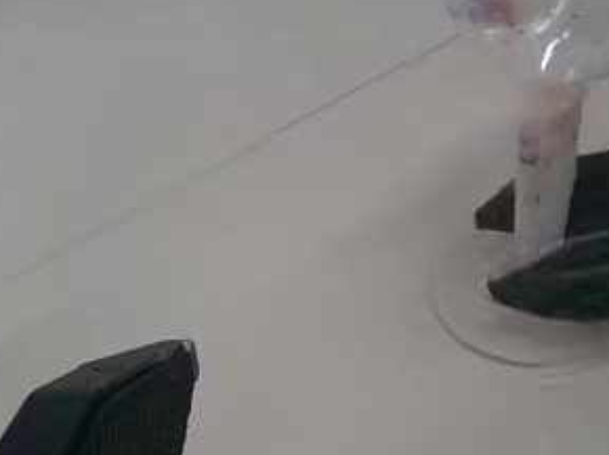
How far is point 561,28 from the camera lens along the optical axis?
0.603 ft

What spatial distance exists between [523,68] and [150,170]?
0.645 ft

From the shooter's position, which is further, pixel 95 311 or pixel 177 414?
pixel 95 311

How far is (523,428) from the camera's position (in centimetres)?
22.4

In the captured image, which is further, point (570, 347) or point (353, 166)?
point (353, 166)

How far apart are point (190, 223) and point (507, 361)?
5.33 inches

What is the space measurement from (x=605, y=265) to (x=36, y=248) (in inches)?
8.06

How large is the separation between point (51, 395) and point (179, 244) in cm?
23.2

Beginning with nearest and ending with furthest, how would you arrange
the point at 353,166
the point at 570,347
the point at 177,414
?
1. the point at 177,414
2. the point at 570,347
3. the point at 353,166

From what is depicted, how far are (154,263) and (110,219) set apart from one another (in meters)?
0.04

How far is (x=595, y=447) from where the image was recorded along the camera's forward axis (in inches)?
8.45

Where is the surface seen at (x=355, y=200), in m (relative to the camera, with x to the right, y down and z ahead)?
(0.020, -0.010, 0.319)

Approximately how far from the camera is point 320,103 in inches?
15.04

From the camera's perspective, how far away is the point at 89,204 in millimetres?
339

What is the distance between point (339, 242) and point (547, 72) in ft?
0.41

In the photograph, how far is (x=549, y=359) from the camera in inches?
9.52

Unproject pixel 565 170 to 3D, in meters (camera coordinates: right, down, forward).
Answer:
(0.071, -0.016, 0.222)

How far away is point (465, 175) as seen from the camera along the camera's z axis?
1.064 ft

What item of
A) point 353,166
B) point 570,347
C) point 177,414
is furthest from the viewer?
point 353,166

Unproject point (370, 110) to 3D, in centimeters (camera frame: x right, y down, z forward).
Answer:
(3.0, -5.2, 37.4)

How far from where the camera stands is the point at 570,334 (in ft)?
0.81

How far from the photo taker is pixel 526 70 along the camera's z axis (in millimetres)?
195
